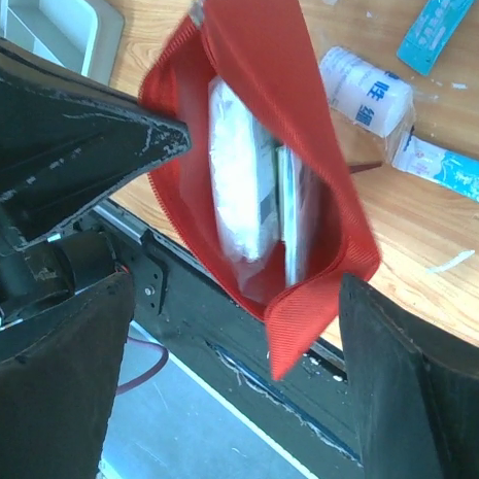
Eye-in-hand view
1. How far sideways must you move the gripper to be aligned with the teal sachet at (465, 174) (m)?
0.131 metres to the right.
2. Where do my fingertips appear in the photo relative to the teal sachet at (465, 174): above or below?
Below.
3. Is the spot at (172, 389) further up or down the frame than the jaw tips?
Down.
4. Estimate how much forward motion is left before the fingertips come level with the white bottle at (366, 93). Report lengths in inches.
5.4 inches.
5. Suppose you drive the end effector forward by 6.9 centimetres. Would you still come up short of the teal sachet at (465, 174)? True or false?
True.
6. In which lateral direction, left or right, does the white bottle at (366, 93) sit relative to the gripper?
Right.
